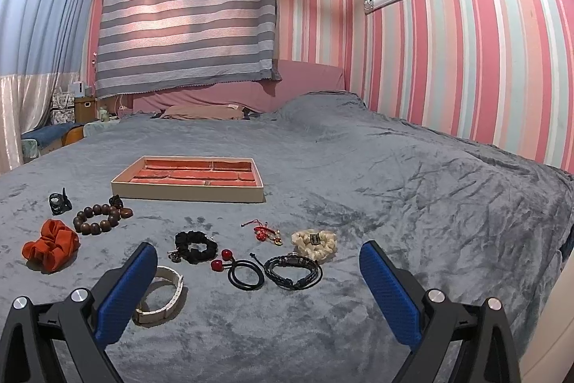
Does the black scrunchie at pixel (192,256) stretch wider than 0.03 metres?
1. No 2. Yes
2

